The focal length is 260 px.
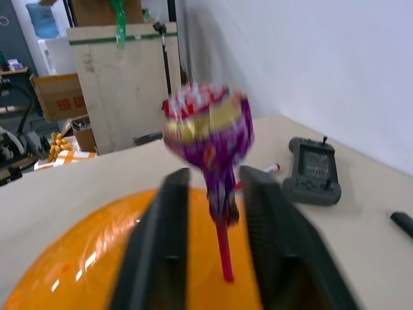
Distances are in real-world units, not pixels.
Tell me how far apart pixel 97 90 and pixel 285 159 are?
2.660 ft

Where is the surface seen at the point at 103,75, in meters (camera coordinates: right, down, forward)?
(-0.395, -0.315, 1.003)

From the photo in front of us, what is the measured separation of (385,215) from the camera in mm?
404

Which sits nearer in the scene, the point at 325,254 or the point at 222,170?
the point at 325,254

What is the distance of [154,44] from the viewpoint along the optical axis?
1.004 m

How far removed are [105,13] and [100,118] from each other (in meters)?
0.405

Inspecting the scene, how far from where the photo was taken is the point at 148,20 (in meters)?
1.041

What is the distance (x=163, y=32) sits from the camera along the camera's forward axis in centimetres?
98.5

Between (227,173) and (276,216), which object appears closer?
(276,216)

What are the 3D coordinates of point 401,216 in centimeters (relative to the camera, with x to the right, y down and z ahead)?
(29.5, 9.1, 37.2)

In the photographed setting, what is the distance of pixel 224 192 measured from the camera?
95 mm

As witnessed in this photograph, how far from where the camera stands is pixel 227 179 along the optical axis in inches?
3.71

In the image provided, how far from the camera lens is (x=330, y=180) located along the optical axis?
1.354 ft

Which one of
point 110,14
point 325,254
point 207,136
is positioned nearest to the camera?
point 325,254

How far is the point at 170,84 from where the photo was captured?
109.9 cm

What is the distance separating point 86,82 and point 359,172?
97.3 centimetres

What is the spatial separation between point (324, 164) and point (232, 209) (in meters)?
0.441
